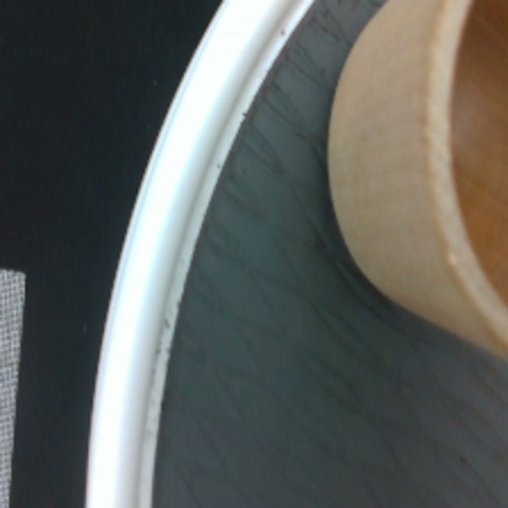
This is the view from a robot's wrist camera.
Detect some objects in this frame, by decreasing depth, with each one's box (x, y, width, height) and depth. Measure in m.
- gray woven cloth: [0, 270, 25, 238], 0.316 m
- round tray with white rim: [86, 0, 422, 508], 0.157 m
- wooden bowl: [329, 0, 179, 356], 0.095 m

